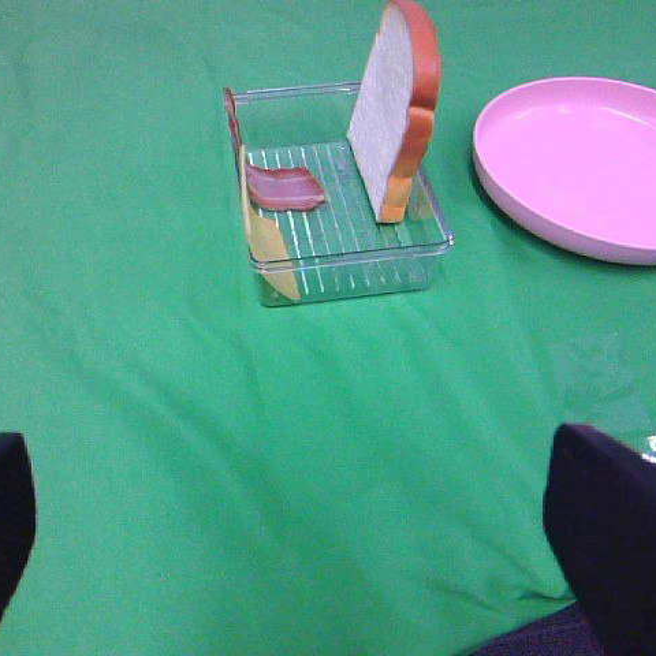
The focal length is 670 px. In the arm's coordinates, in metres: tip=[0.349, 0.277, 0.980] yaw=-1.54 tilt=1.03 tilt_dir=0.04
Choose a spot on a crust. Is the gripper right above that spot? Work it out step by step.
Crust: pixel (422, 33)
Spot straight below the gripper: below the picture
Error right in the picture ~ 0.088 m
Error up in the picture ~ 0.352 m
Picture right, in the arm's axes = (cos(yaw), sin(yaw)) = (cos(-1.54), sin(-1.54)) = (0.031, -1.000)
Picture up, in the arm's axes = (-sin(yaw), cos(yaw)) = (1.000, 0.031)
Move = error right * picture right + error up * picture up = 0.088 * (0.031, -1.000) + 0.352 * (1.000, 0.031) = (0.355, -0.077) m
New position = tip + move = (0.349, 0.277) + (0.355, -0.077) = (0.704, 0.200) m
Distance to move = sqrt(0.355**2 + (-0.077)**2) = 0.363 m
Lined up (within 0.02 m)? 0.363 >= 0.02, so no
